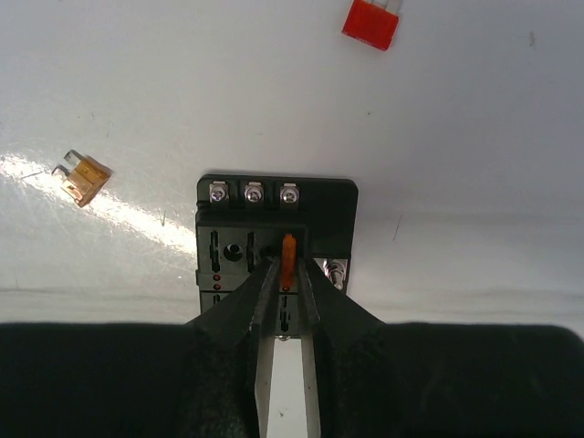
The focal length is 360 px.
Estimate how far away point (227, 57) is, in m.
0.140
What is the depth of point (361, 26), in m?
0.135
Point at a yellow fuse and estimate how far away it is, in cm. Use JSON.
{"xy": [88, 177], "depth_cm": 15.3}
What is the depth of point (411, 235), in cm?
17.1
